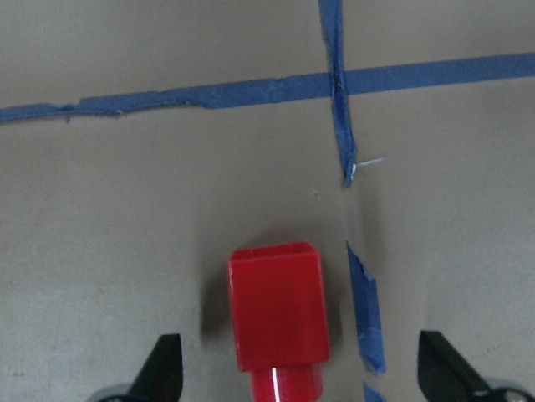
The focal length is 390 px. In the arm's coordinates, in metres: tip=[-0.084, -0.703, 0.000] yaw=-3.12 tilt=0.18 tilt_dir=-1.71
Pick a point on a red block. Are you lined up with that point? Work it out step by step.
Red block: at (277, 310)
Where the gripper would land: (297, 341)
Offset right in the image ≈ -0.010 m
Offset up in the image ≈ 0.020 m
Image right, in the arm's axes = (cos(yaw), sin(yaw)) = (cos(-3.12), sin(-3.12)) = (-1.000, -0.022)
Image up, in the arm's axes = (-sin(yaw), cos(yaw)) = (0.022, -1.000)
Move = offset right · image right + offset up · image up = -0.010 · (-1.000, -0.022) + 0.020 · (0.022, -1.000) = (0.010, -0.020) m
New position = tip + move = (-0.084, -0.703) + (0.010, -0.020) = (-0.074, -0.723) m
Distance to move = √(0.010² + (-0.020)²) = 0.022 m
Lined up (within 0.02 m)? 0.022 ≥ 0.02, so no
